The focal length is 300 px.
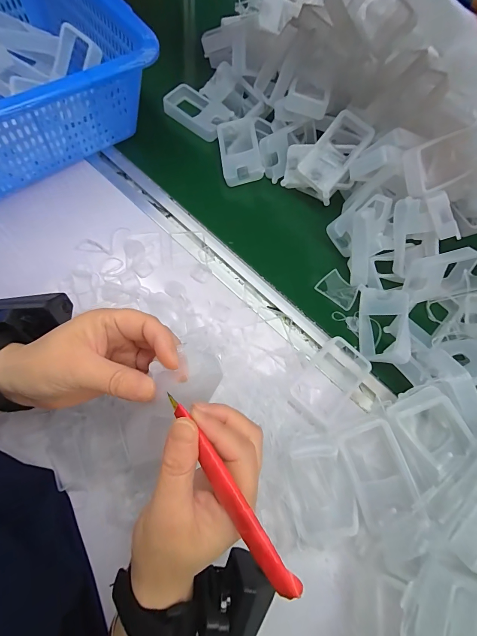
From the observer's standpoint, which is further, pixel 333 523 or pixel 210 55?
pixel 210 55

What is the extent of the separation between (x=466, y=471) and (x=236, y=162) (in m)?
0.431

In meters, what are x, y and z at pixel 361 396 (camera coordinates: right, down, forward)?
(0.139, 0.089, 0.338)

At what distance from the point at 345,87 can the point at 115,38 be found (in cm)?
31.5

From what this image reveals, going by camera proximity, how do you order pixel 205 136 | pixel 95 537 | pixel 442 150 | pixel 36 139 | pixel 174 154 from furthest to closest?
pixel 174 154 > pixel 205 136 > pixel 442 150 > pixel 36 139 > pixel 95 537

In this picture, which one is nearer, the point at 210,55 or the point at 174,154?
the point at 210,55

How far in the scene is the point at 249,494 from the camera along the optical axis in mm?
165

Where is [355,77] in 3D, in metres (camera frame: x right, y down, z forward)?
(0.167, -0.345, 0.427)

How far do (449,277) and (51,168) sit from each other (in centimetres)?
53.8

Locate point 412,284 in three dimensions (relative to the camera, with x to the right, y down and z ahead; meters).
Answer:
(0.215, -0.041, 0.370)

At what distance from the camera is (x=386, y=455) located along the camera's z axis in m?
0.287

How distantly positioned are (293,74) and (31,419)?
1.765 ft

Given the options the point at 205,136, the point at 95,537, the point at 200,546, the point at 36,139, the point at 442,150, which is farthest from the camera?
the point at 205,136

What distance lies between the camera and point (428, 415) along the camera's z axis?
0.307 meters

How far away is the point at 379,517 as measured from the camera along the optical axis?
10.93 inches

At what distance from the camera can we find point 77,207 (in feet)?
1.262

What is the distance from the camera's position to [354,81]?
1.413 ft

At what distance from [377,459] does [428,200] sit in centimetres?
28.8

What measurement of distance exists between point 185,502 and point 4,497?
15.6cm

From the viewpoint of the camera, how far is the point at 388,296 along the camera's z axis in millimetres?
364

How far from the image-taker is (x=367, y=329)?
37.3 cm

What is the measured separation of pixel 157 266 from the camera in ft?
1.174

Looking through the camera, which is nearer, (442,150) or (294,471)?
(294,471)
